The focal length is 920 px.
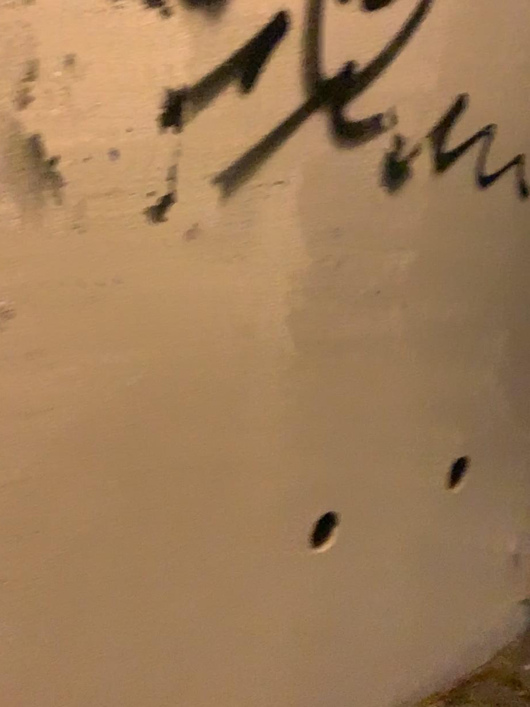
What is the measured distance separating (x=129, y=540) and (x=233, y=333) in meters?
0.32

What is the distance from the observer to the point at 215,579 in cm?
144

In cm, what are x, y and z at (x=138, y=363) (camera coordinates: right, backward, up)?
(-16, -119, -1)

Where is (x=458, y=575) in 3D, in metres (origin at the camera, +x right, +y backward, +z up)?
(0.40, -1.99, -0.45)

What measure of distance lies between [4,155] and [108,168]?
130 millimetres

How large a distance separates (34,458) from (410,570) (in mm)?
960

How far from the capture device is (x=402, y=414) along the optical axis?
65.4 inches

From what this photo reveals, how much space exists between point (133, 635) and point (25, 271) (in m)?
0.58

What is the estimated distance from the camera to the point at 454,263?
163 cm

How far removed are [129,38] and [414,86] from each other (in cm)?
54

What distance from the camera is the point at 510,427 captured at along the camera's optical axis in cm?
196

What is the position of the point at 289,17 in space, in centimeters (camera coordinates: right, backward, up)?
(3, -118, 44)

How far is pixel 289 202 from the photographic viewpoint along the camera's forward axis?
1288 mm

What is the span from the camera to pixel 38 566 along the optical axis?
118 cm

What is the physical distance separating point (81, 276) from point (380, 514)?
2.75 ft

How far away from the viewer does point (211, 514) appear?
54.4 inches

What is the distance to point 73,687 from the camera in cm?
128

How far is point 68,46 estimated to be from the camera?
977mm
